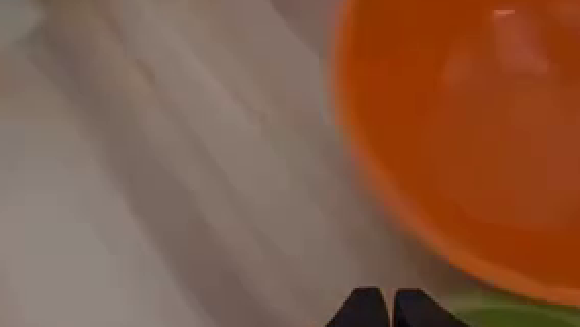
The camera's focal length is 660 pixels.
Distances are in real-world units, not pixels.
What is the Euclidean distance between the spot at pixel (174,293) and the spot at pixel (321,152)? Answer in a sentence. Between the spot at pixel (174,293) and the spot at pixel (321,152), the distance is 11.4 cm.
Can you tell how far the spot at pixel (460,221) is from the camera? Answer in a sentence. The spot at pixel (460,221) has a depth from the camera of 34.4 cm.
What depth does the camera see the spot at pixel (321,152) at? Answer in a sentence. The z-distance from the camera to the spot at pixel (321,152) is 38.4 cm.
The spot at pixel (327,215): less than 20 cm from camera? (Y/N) N
